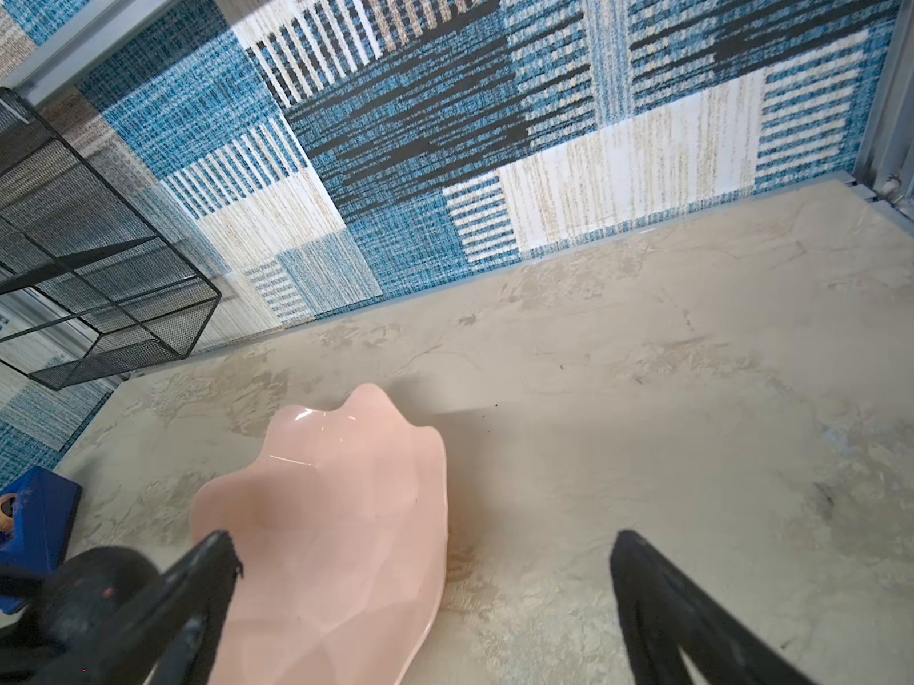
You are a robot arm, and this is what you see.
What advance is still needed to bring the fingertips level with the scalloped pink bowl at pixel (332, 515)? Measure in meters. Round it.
About 0.19 m.

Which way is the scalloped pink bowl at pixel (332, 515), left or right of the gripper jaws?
Left.

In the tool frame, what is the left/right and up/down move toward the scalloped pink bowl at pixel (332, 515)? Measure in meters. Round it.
0.09 m left; 0.21 m down.

